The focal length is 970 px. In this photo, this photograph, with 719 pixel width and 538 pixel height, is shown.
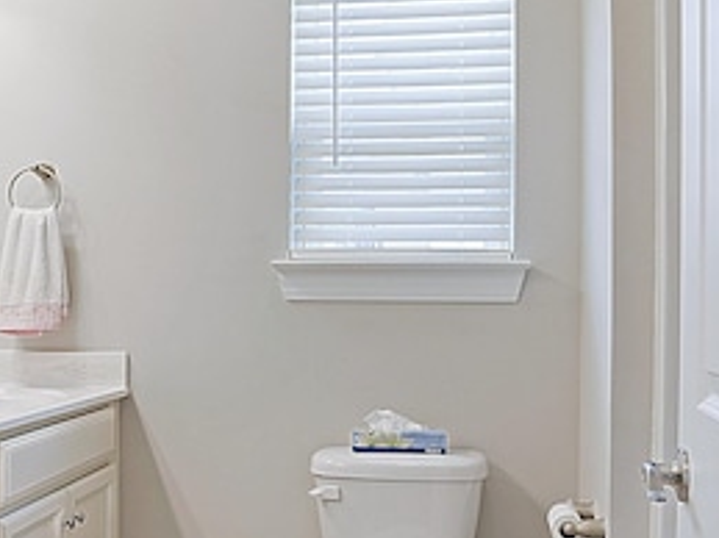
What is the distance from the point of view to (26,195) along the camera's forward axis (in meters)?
2.52

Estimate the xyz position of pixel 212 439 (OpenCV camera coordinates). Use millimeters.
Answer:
(-382, 441, 2469)

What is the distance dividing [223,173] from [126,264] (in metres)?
0.35

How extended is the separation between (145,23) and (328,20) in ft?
1.57

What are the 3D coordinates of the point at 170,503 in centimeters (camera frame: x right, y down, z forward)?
(-49, 61, 247)

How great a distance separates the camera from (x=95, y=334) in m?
2.49

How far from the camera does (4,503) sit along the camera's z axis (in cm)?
177

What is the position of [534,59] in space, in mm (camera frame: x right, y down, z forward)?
(402, -501, 2473)

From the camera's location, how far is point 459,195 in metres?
2.48

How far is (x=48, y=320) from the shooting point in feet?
7.88

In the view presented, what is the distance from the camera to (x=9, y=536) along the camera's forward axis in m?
1.79

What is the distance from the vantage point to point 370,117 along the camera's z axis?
2.50 metres

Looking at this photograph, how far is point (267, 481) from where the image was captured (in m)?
2.46

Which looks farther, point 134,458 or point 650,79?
point 134,458

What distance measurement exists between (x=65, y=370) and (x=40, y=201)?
1.52 feet

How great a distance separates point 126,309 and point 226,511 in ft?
1.93

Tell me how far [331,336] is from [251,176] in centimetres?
46

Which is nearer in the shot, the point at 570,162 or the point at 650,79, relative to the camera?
the point at 650,79

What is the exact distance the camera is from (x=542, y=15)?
2.47m

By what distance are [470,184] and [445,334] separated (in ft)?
1.22

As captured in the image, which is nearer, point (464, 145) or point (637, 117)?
point (637, 117)
